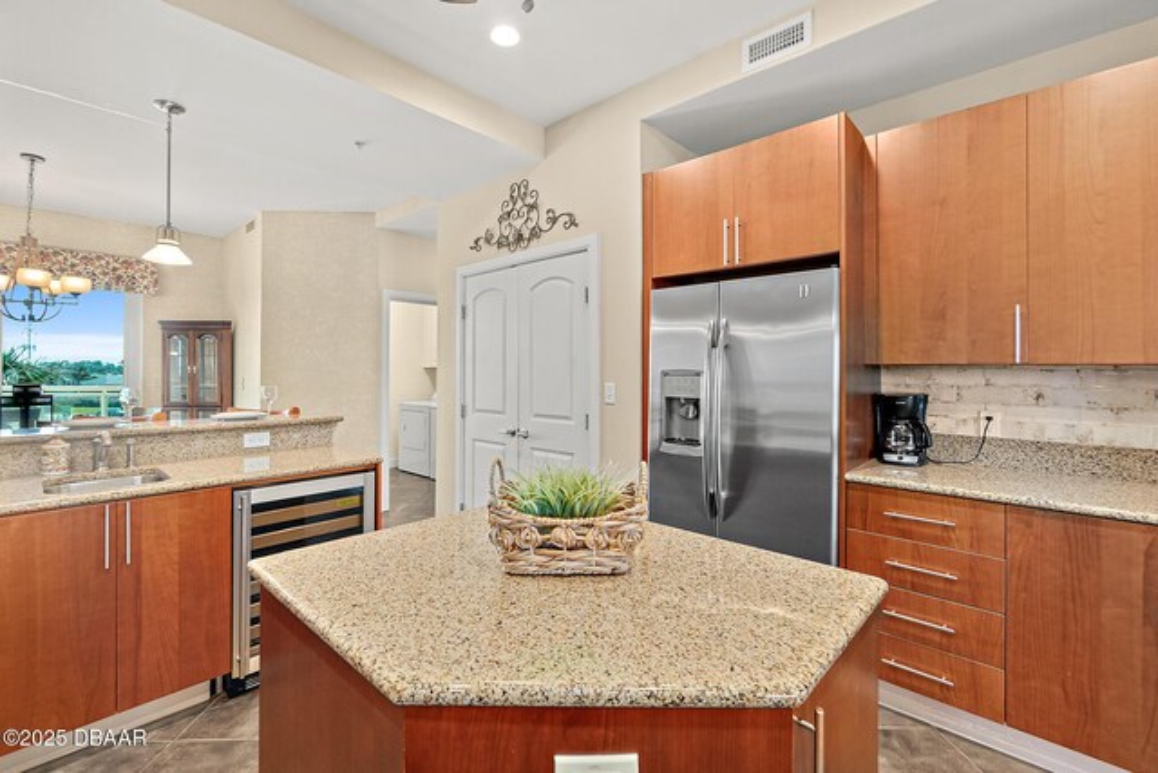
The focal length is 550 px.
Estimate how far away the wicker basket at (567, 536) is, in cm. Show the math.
Endpoints: (487, 516), (647, 516)
Real size ≈ 30.3 cm
Size in pixels = 647 - 487 = 160 px
Distance = focal length · real size / size in pixels = 550 · 30.3 / 160 = 104.2 cm
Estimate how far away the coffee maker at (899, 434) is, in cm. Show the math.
Endpoints: (903, 392), (903, 465)
Real size ≈ 32.2 cm
Size in pixels = 465 - 392 = 73 px
Distance = focal length · real size / size in pixels = 550 · 32.2 / 73 = 242.6 cm
